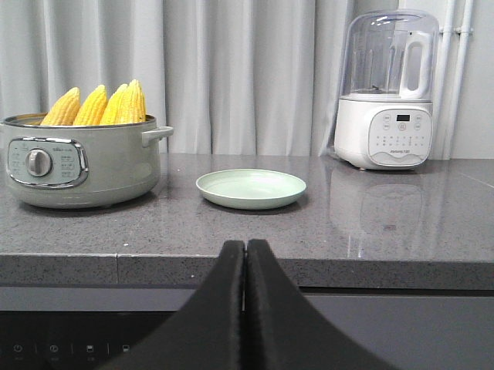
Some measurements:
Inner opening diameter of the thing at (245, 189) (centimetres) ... 18.8
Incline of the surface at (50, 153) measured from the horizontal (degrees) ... 75
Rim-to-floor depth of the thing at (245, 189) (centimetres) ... 2.2
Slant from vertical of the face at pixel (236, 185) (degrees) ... 83
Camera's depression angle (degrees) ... 16
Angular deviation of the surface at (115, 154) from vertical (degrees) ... 5
